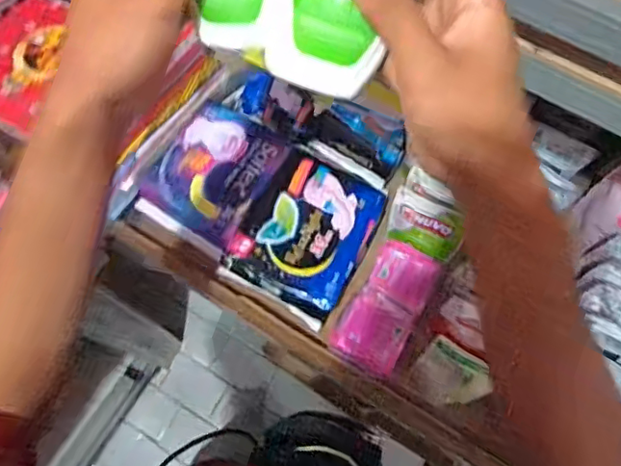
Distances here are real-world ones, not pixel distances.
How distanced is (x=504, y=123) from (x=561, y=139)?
503 millimetres

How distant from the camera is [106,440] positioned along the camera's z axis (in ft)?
4.643

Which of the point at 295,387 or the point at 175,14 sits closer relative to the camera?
the point at 175,14

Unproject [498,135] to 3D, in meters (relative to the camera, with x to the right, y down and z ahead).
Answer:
(0.087, -0.046, 0.256)

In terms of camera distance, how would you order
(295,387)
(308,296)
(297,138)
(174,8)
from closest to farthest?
(174,8) < (308,296) < (297,138) < (295,387)

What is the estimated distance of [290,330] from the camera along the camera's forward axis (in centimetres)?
73.1

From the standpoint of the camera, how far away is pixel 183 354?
4.948 ft

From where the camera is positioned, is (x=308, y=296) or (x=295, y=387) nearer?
(x=308, y=296)

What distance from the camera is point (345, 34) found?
26.8 cm

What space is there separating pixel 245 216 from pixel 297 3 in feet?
1.539

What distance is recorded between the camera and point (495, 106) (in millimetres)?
251

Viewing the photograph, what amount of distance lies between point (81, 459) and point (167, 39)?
129.4 cm

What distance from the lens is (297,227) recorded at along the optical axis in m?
0.724

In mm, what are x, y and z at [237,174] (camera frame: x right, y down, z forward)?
(-94, -79, 733)

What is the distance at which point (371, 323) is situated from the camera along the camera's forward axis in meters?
0.697

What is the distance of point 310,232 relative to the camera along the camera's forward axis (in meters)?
0.722

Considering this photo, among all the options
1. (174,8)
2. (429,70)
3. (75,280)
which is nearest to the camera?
(429,70)

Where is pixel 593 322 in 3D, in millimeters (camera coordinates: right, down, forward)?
(316, 95, 644)

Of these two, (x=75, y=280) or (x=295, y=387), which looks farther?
(x=295, y=387)

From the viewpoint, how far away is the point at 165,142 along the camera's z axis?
0.747 meters

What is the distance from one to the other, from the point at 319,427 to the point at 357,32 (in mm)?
555

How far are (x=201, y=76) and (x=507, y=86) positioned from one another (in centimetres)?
61.2

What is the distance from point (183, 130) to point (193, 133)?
0.015 metres
